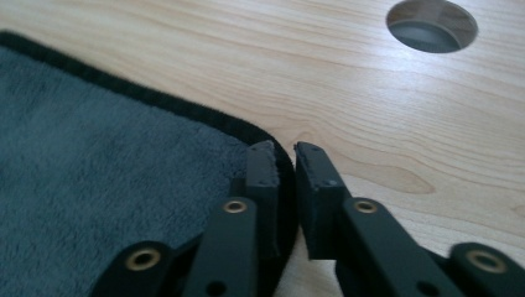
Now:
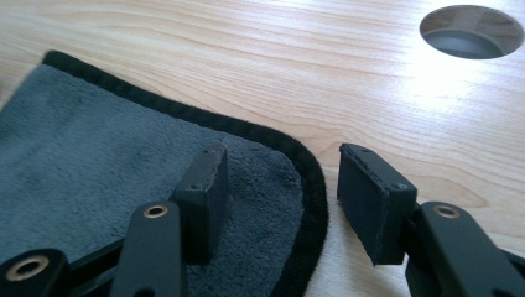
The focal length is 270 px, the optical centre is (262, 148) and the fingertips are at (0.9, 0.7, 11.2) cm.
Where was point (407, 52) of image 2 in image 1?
[374, 43]
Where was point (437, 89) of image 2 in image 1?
[398, 82]
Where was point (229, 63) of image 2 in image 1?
[199, 49]
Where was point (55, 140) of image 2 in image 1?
[17, 128]
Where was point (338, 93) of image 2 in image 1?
[307, 83]
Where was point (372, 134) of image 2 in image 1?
[337, 125]
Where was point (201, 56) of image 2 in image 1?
[170, 40]
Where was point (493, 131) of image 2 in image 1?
[444, 123]
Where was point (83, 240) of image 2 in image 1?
[60, 232]
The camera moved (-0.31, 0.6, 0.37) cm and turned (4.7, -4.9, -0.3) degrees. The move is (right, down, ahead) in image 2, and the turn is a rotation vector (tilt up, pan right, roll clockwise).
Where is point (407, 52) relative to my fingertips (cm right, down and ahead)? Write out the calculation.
Same point in image 1: (374, 43)
Lens distortion: small
Without the rotation = (374, 43) rotated by (-4.7, 4.9, 0.3) degrees = (399, 65)
Shift in y = 65 - 52 = 13 px
Pixels from centre = 65 - 148 = -83 px
Depth = (focal length · move down - pixels from centre · move ahead) / shift = (270 · 0.6 - (-83) · 0.37) / 13 = (162 - (-30.71)) / 13 = 192.71 / 13 = 14.8 cm
Right of the camera ≈ 8.1 cm
Down from the camera ≈ -5.3 cm
Offset = (right, down, depth) - fingertips = (8.1, -5.3, 14.8) - (0.9, 0.7, 11.2) = (7.2, -6.0, 3.6) cm
Is that point where the fingertips would close? no
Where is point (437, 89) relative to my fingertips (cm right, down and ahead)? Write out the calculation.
Same point in image 1: (398, 82)
Lens distortion: small
Without the rotation = (398, 82) rotated by (-4.7, 4.9, 0.3) degrees = (426, 103)
Shift in y = 103 - 89 = 14 px
Pixels from centre = 103 - 148 = -45 px
Depth = (focal length · move down - pixels from centre · move ahead) / shift = (270 · 0.6 - (-45) · 0.37) / 14 = (162 - (-16.65)) / 14 = 178.65 / 14 = 12.8 cm
Right of the camera = (x - centre x) · depth / focal length = (437 - 262) · 12.8 / 270 = 8.3 cm
Down from the camera = (y - centre y) · depth / focal length = (89 - 148) · 12.8 / 270 = -2.8 cm
Offset = (right, down, depth) - fingertips = (8.3, -2.8, 12.8) - (0.9, 0.7, 11.2) = (7.4, -3.5, 1.6) cm
Is that point where the fingertips would close? no
